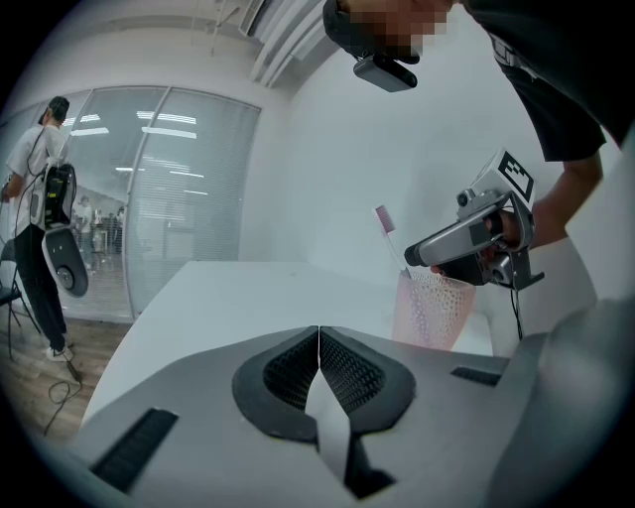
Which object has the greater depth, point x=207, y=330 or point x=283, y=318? point x=283, y=318
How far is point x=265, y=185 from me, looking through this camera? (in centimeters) 142.5 cm
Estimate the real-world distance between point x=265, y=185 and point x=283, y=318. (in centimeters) 152.5 cm
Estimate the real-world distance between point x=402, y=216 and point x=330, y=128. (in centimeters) 74.6 cm
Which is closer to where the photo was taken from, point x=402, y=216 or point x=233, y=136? point x=402, y=216
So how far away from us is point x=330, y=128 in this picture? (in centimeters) 77.0 cm
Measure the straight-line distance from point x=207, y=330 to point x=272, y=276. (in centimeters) 32.2 cm
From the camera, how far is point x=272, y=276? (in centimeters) 48.2 cm
